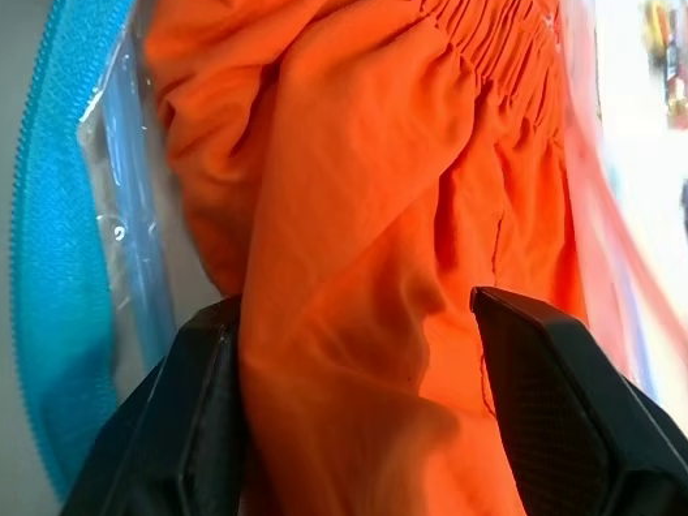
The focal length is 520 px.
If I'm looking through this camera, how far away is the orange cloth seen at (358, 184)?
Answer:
Approx. 9.3 cm
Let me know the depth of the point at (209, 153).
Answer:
Approx. 8.8 cm
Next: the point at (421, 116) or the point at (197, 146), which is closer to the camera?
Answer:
The point at (197, 146)
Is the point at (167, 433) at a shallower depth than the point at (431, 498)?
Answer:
Yes
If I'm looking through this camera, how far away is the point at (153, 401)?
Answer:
Approx. 6.5 cm
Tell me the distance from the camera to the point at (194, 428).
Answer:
Approx. 6.3 cm
